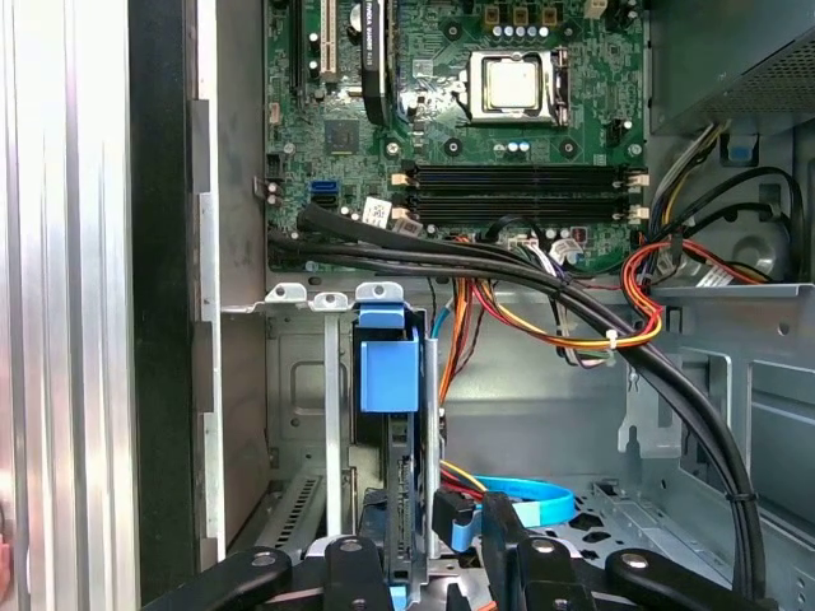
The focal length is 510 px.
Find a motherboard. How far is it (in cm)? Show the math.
Pixel: (425, 117)
Endpoints: (266, 134), (643, 134)
Size in the image = 643 - 266 = 377 px
Real size ≈ 24.4 cm
Distance = focal length * real size / size in the image = 510 * 24.4 / 377 = 33.0 cm
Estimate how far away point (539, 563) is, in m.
0.10
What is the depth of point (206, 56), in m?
0.17
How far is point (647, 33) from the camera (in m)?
0.33
